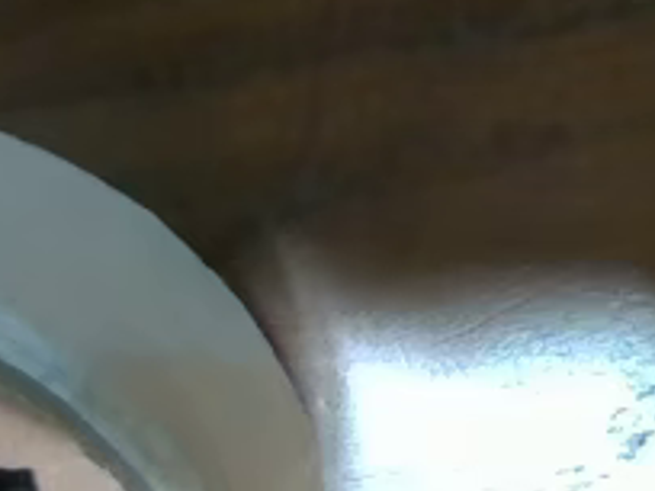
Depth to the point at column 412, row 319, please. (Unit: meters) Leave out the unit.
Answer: 0.102
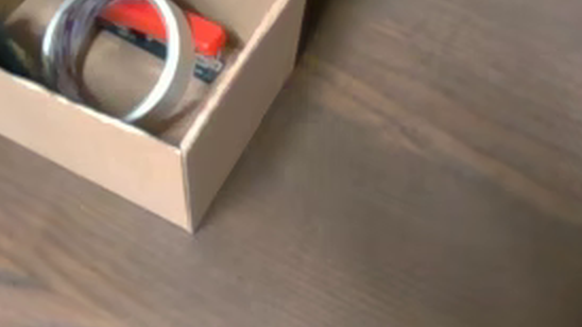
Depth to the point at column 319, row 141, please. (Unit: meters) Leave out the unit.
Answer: 0.434
